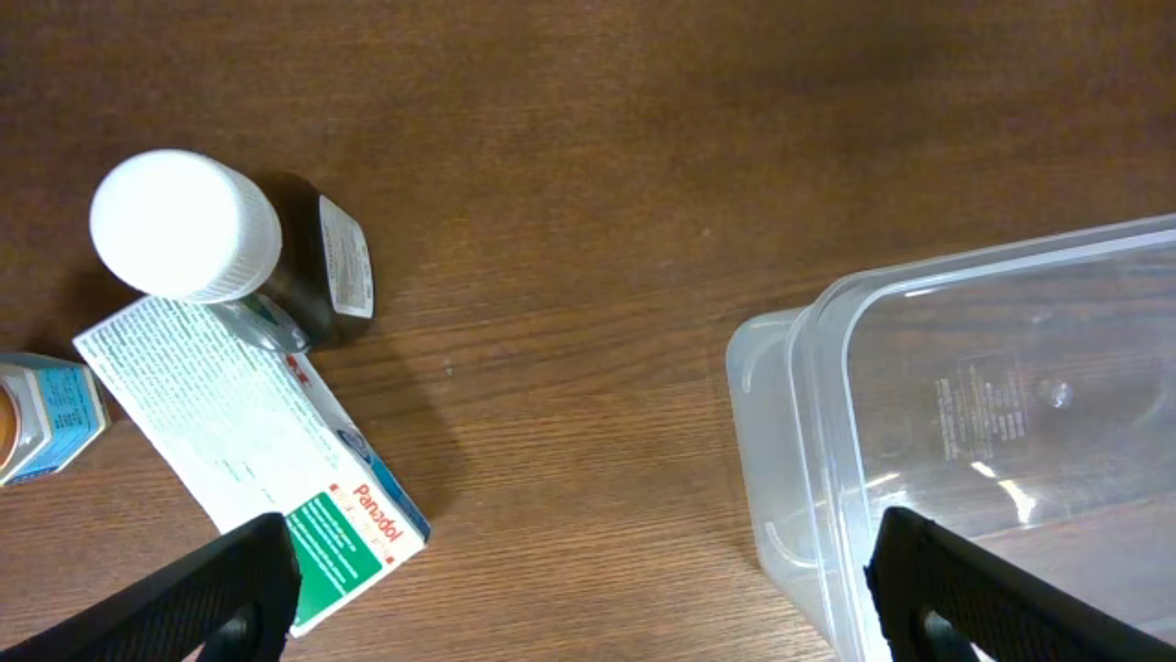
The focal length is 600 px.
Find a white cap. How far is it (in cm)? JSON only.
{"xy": [186, 230], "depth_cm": 11.8}
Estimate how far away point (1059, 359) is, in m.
0.264
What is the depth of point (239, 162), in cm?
22.5
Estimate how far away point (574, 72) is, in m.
0.242
